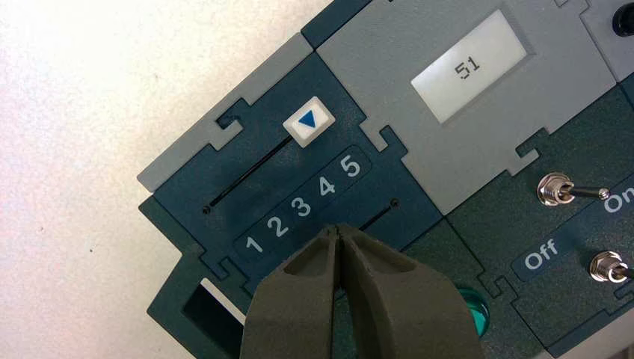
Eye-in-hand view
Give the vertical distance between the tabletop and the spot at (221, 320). Its height is 7.7 centimetres.
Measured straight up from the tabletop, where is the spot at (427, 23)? It's 8.6 centimetres up.
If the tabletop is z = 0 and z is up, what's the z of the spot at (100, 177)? It's 0.0 centimetres up.
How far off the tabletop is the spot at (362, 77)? Its height is 8.7 centimetres.
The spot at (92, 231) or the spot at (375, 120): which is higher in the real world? The spot at (375, 120) is higher.
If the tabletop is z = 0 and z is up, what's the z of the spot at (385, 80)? It's 8.6 centimetres up.
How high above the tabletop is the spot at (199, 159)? It's 8.8 centimetres up.
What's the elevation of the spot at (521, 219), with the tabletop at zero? It's 8.8 centimetres up.
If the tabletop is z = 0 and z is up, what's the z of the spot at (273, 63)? It's 8.7 centimetres up.
